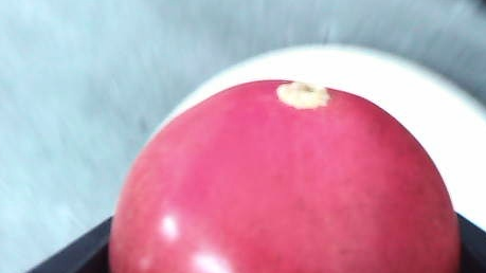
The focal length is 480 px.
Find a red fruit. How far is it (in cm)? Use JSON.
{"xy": [284, 232], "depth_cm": 7.7}
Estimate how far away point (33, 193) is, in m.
0.31
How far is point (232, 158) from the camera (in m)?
0.09
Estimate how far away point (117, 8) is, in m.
0.32
